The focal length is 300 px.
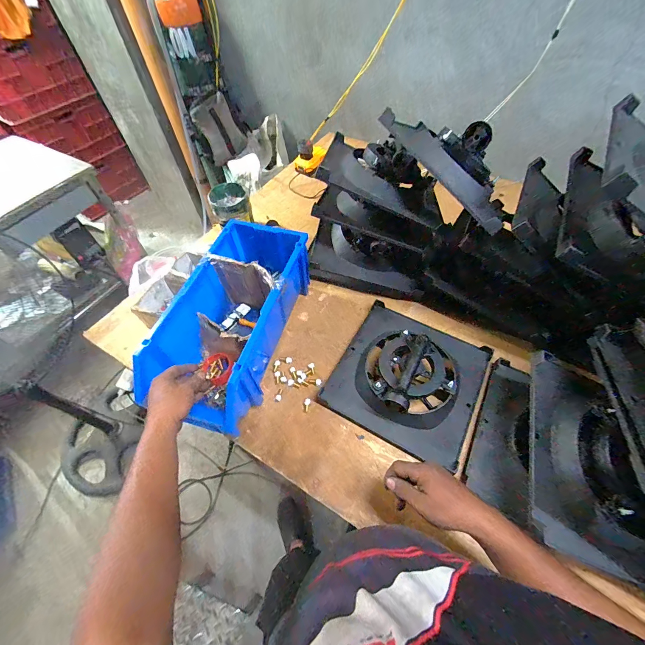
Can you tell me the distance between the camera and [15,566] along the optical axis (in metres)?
1.184

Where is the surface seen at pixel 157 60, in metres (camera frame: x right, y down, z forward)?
(-0.760, -1.207, 1.408)

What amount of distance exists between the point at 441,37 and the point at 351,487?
1.259 metres

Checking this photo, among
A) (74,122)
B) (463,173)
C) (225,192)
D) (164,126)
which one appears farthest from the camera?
(74,122)

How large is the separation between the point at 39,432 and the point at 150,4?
72.14 inches

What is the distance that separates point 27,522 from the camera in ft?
4.082

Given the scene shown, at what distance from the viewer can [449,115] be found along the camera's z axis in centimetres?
104.8

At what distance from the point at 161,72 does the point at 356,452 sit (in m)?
1.866

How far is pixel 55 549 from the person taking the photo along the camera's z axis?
1.204m

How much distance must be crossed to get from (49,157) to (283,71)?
119.3 centimetres

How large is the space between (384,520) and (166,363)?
505mm

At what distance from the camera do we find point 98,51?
57.27 inches

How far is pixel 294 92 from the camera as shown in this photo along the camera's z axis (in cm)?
126.7

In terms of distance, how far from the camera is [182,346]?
2.124 feet

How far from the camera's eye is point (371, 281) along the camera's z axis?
2.620ft

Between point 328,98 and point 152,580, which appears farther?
point 328,98

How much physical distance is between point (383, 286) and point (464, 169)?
12.50 inches

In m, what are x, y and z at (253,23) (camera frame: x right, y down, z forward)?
(-0.257, -1.113, 1.135)

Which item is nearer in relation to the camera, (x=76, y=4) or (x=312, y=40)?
(x=312, y=40)

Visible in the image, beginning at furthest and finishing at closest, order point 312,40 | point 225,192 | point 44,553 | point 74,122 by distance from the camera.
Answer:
point 74,122
point 44,553
point 312,40
point 225,192

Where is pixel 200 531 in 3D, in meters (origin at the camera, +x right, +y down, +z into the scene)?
(-0.481, 0.828, 1.211)

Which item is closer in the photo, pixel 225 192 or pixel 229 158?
pixel 225 192

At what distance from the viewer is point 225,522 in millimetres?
1234
